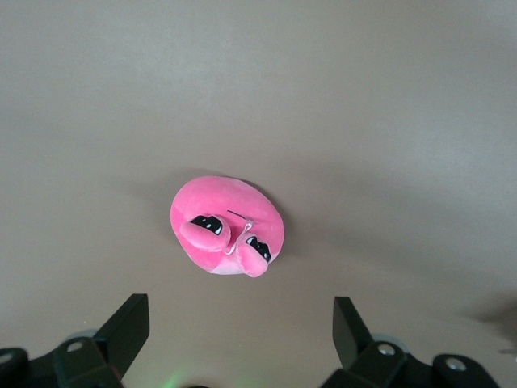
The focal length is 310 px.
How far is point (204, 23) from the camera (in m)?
0.497
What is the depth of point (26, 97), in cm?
54.0
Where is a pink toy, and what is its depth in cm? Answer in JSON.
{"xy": [227, 225], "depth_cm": 41.4}
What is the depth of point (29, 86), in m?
0.535
